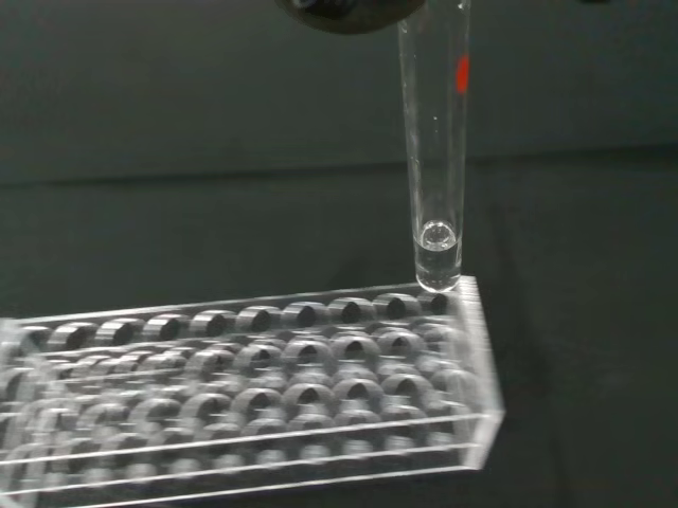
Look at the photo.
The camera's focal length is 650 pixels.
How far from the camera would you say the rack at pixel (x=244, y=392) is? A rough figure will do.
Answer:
roughly 39 cm
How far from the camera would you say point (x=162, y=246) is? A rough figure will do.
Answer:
roughly 47 cm
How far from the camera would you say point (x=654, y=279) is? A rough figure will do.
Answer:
roughly 44 cm
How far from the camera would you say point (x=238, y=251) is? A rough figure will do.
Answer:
roughly 47 cm
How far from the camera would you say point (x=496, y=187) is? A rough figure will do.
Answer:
roughly 50 cm
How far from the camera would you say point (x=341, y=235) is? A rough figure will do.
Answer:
roughly 48 cm
